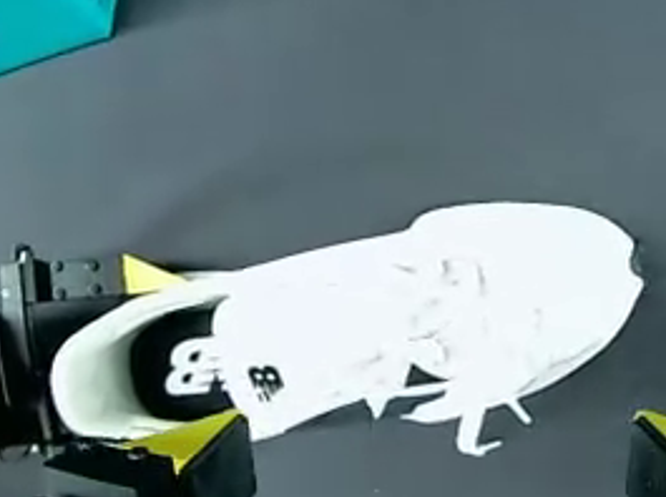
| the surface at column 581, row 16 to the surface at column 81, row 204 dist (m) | 0.349 |
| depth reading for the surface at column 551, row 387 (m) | 0.278 |
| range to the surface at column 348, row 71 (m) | 0.306 |
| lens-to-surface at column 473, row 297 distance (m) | 0.213 |
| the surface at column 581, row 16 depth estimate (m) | 0.287 |
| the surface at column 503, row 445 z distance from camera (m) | 0.281 |
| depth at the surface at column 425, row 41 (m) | 0.300 |
